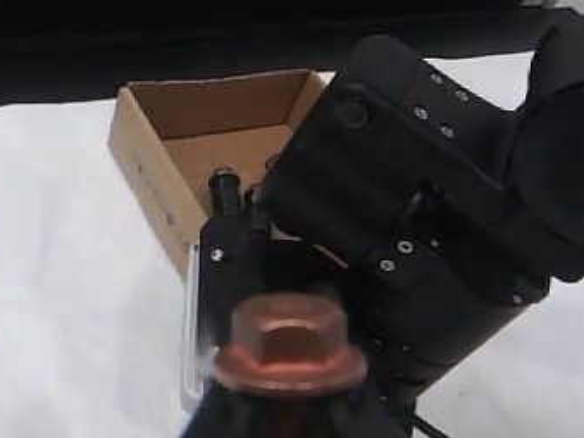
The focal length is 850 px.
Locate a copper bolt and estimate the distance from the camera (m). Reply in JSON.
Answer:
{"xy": [286, 345], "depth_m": 0.108}

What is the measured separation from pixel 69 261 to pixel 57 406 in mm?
93

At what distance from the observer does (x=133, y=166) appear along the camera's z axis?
53.0 centimetres

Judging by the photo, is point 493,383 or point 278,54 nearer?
point 493,383

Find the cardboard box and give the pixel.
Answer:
(161,138)

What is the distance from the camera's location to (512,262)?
28.0 centimetres

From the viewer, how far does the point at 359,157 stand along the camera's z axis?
10.94 inches

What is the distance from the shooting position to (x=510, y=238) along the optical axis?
0.273 metres

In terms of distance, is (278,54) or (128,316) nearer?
(128,316)

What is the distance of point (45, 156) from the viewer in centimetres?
53.1

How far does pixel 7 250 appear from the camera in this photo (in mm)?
473

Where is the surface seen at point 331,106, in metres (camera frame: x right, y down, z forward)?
(0.013, -0.037, 0.277)

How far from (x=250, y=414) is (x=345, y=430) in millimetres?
12

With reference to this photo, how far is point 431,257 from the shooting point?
285 millimetres

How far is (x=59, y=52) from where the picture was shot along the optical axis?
611 millimetres

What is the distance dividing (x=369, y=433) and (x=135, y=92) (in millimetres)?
457

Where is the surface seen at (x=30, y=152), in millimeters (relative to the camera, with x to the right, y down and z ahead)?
(-164, -42, 530)

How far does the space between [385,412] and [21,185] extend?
1.450ft

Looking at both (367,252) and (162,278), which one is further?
(162,278)
